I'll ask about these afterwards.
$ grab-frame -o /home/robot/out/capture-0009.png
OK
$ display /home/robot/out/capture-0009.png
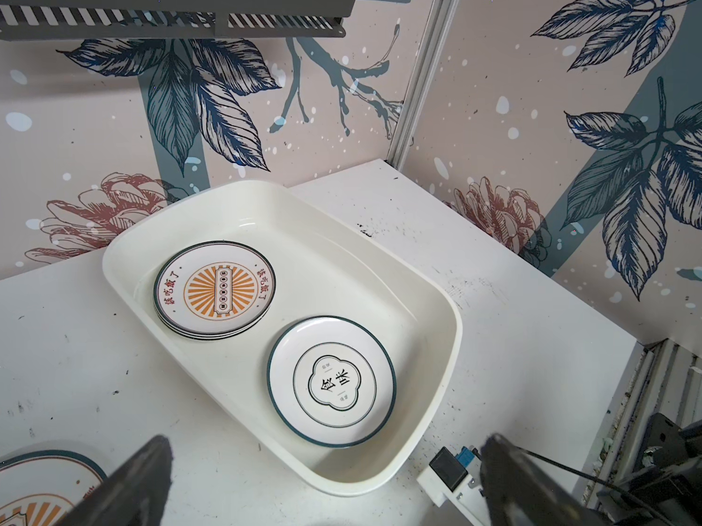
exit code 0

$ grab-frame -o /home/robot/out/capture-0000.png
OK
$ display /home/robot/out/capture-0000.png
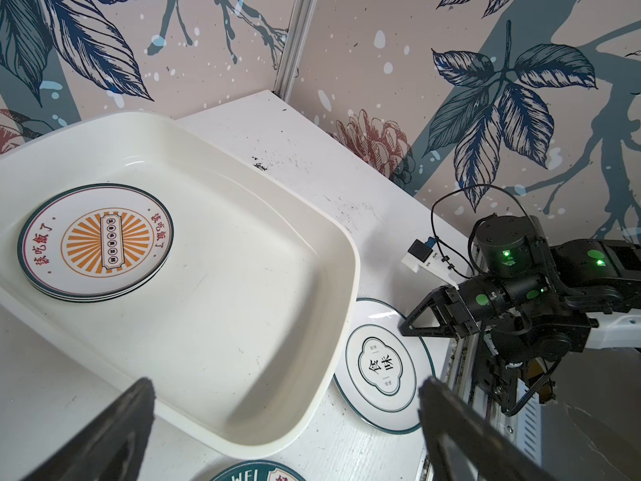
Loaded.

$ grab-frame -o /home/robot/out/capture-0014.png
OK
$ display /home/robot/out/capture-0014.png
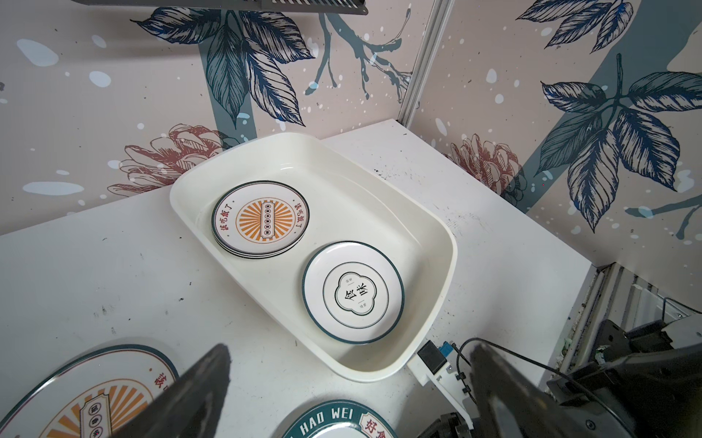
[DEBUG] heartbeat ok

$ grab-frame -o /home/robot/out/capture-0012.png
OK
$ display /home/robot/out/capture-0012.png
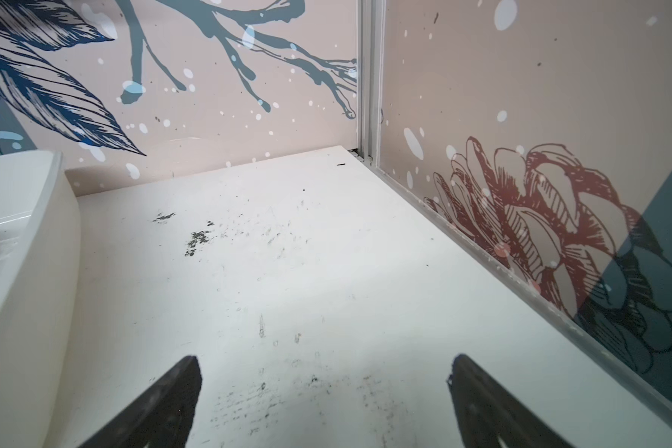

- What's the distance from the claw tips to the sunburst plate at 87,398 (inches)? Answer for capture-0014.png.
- Around 16.0in, I'd say.
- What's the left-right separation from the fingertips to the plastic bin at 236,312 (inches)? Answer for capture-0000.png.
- Looks like 2.7in to the left.
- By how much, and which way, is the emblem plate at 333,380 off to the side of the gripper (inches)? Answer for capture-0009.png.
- Estimate: 0.6in to the right.
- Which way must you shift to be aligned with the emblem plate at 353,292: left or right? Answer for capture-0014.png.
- Right, judging by the image.
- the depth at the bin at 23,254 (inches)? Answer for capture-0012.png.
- Somewhere near 6.4in.
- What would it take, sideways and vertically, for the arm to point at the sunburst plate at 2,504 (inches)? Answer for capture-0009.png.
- Move 12.4in to the left and 9.8in down.
